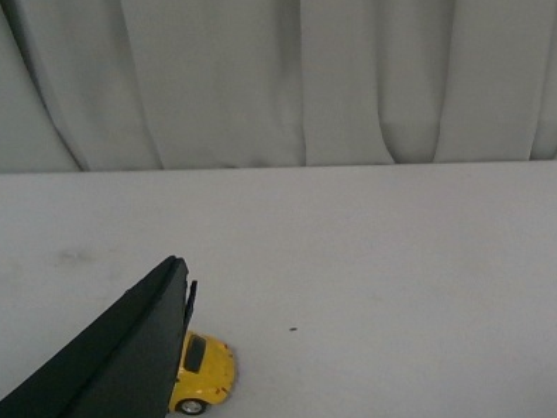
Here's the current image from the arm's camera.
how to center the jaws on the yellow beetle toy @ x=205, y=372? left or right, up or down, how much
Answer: Left 9.1 centimeters, down 21.4 centimeters.
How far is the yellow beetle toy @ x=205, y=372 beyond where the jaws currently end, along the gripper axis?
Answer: 13.7 centimeters.
